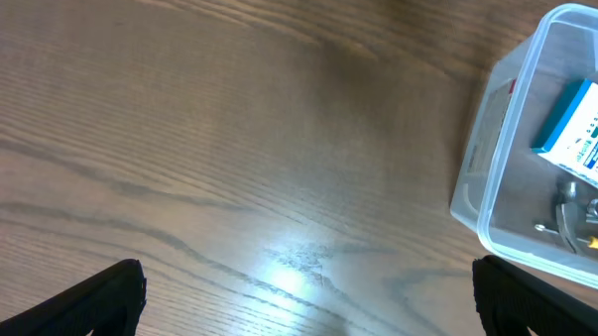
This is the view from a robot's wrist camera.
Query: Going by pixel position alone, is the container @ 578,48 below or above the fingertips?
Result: above
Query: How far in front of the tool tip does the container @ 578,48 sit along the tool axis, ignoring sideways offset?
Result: 0.218 metres
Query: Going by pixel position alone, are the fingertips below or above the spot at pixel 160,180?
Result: below
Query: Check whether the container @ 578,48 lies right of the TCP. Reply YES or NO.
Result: YES
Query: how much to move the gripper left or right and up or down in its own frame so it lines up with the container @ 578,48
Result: right: 0.223 metres, up: 0.037 metres
